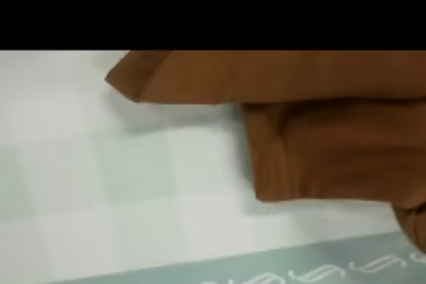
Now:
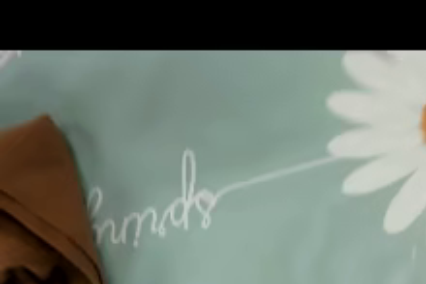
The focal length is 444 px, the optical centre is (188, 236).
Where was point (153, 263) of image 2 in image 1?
out of view
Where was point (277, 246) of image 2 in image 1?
out of view
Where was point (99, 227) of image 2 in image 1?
out of view
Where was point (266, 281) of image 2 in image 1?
out of view
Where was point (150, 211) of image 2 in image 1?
out of view
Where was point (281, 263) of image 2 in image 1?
out of view
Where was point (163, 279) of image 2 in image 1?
out of view
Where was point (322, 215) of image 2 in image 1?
out of view
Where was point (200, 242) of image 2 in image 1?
out of view
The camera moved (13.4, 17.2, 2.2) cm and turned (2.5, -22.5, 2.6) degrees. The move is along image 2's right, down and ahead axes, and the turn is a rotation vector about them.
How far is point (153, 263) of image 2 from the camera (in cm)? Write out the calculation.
Same point in image 1: out of view, so can't triangulate
Depth ≈ 28.9 cm
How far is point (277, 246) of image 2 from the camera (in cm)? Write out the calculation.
Same point in image 1: out of view, so can't triangulate
Depth ≈ 25.6 cm
